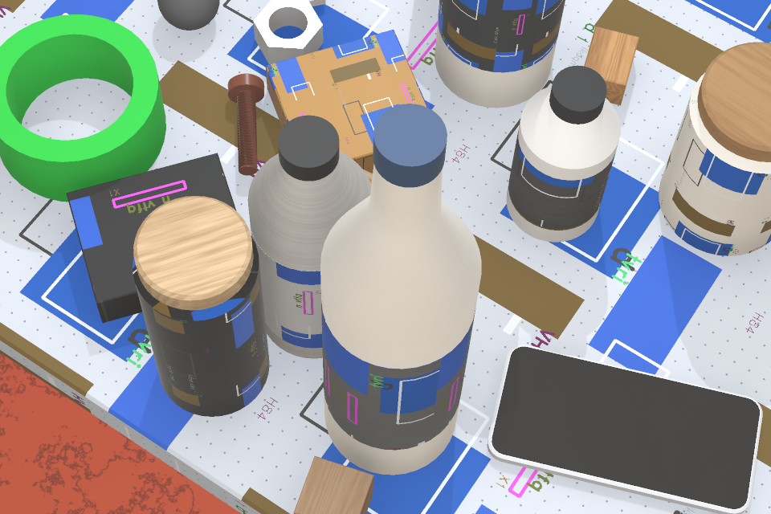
### does the bolt at (246, 100) sit closer to the lens than the jar at (202, 304) does
A. Yes
B. No
B

### does the spot at pixel (470, 305) sit closer to the lens than the nut at (283, 18) does
A. No
B. Yes
B

### does the bottle at (299, 226) sit closer to the lens than the spot at pixel (105, 190) does
A. Yes
B. No
A

### does the spot at pixel (554, 54) sit closer to the lens than the spot at pixel (339, 344) does
A. No
B. Yes
A

### Estimate the camera's range to the spot at pixel (16, 320).
A. 286.3 centimeters
B. 501.8 centimeters
C. 93.2 centimeters
D. 163.3 centimeters
C

### What depth would a depth sensor at the camera report for the spot at pixel (584, 367)?
A. 91.7 centimeters
B. 61.4 centimeters
A

### Length of the straight line joining the bolt at (246, 100) and the nut at (283, 18)?
A. 2.5 centimeters
B. 7.2 centimeters
C. 4.3 centimeters
D. 1.5 centimeters
B

### What's the range from the camera to the spot at pixel (165, 74)?
A. 207.2 centimeters
B. 101.4 centimeters
B

